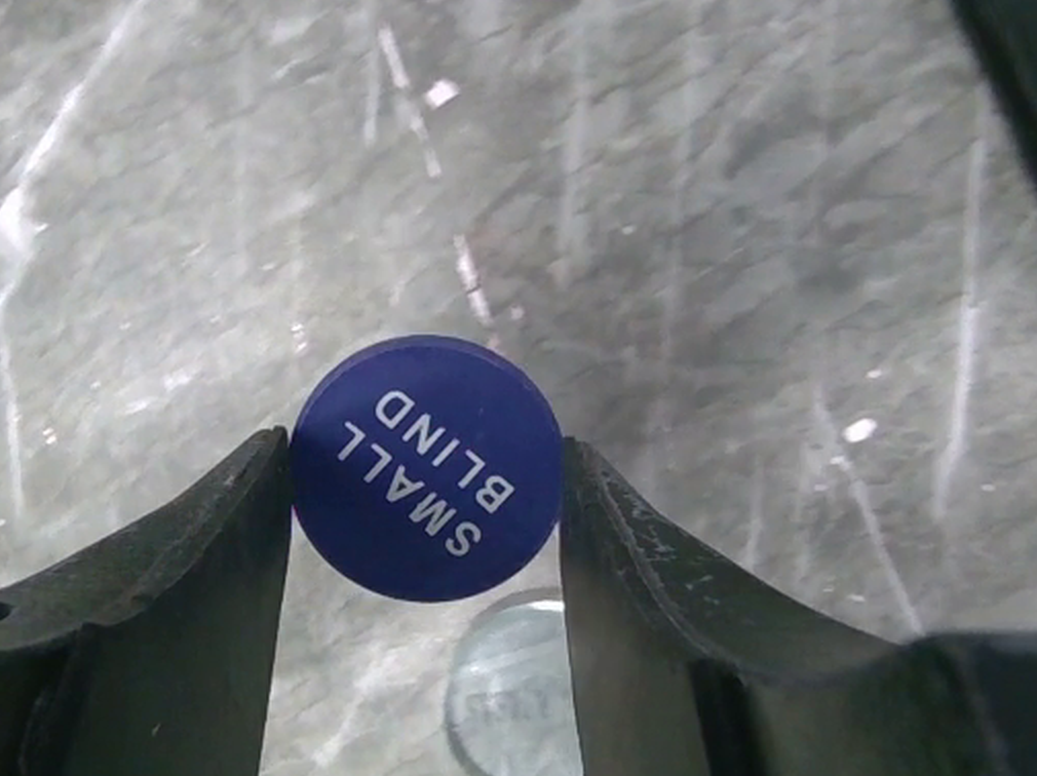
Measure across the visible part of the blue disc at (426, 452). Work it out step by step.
Physical size ≈ 4.5 cm
Opposite edges: (426, 337), (426, 602)
Size in pixels = 602 − 337 = 265 px
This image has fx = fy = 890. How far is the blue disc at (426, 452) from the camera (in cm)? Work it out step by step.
Distance = focal length × physical size / size in pixels = 890 × 4.5 / 265 = 15.1 cm
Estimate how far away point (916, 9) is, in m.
0.225
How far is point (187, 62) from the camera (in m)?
0.234
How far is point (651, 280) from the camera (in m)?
0.235
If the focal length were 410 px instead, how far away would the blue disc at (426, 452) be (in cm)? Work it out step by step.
Distance = focal length × physical size / size in pixels = 410 × 4.5 / 265 = 7.0 cm
